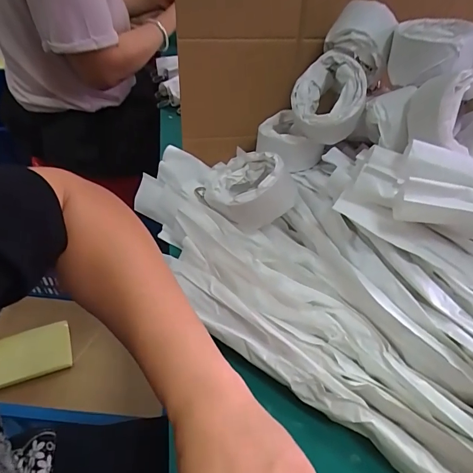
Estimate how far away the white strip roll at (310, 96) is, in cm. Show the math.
Opposite edges: (329, 50), (329, 144)
True size: about 11.7 cm
Apparent size = 144 - 50 = 94 px
Focal length: about 390 px
Depth = focal length * true size / apparent size = 390 * 11.7 / 94 = 48.5 cm
